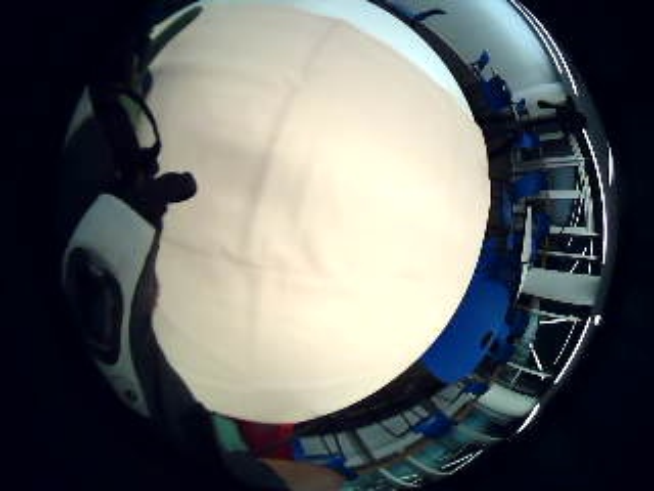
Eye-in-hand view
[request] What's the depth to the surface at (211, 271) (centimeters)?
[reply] 12.6 cm
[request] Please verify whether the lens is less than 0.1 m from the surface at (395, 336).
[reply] no
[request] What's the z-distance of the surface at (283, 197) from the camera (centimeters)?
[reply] 14.0 cm
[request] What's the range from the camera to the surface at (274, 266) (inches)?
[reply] 5.7 in
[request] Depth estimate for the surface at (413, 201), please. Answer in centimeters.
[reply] 18.1 cm
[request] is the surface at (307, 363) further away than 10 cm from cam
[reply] yes
